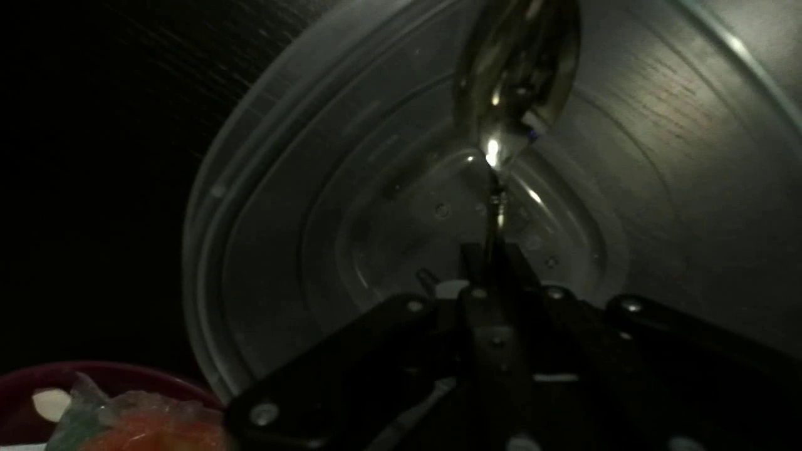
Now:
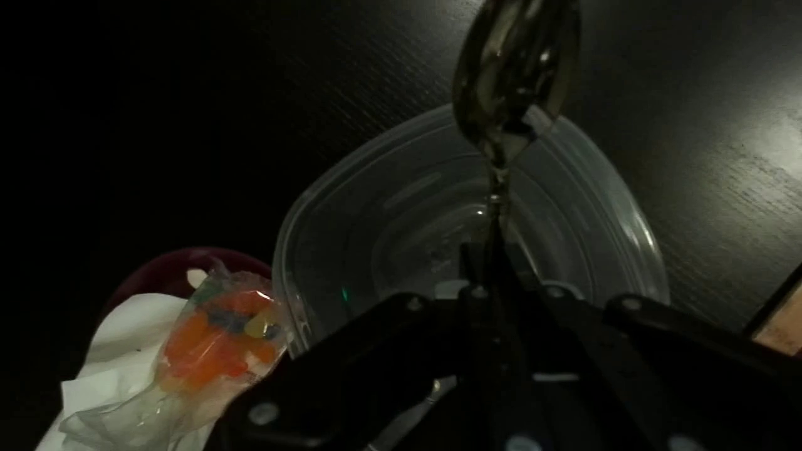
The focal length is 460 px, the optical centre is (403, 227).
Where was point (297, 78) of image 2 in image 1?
[169, 64]
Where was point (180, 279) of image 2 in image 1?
[23, 409]
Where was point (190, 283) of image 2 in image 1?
[43, 414]
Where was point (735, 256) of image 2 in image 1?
out of view
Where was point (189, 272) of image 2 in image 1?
[38, 396]
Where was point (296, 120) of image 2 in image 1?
[179, 133]
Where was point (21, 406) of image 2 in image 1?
out of view
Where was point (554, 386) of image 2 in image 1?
on the gripper
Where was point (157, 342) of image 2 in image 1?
out of view
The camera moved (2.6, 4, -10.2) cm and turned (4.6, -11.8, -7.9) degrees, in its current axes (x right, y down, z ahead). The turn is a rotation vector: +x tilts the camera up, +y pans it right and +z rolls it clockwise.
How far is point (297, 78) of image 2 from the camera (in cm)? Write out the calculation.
Match in image 1: (169, 64)
Lens distortion: small
With the camera's turn undone = (169, 64) rotated by (-4.6, 11.8, 7.9) degrees = (302, 93)
Disparity in y = 93 - 78 = 15 px
Pixels from centre = 93 - 227 = -134 px
Depth = (focal length * move down - pixels from centre * move ahead) / disparity = (460 * 4 - (-134) * (-10.2)) / 15 = (1840 - 1366.8) / 15 = 473.2 / 15 = 31.5 cm
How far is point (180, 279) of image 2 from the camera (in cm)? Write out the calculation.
Match in image 1: (23, 409)
Lens distortion: small
With the camera's turn undone = (23, 409) rotated by (-4.6, 11.8, 7.9) degrees = (133, 382)
Disparity in y = 382 - 279 = 103 px
Pixels from centre = 382 - 227 = 155 px
Depth = (focal length * move down - pixels from centre * move ahead) / disparity = (460 * 4 - 155 * (-10.2)) / 103 = (1840 - (-1581)) / 103 = 3421 / 103 = 33.2 cm
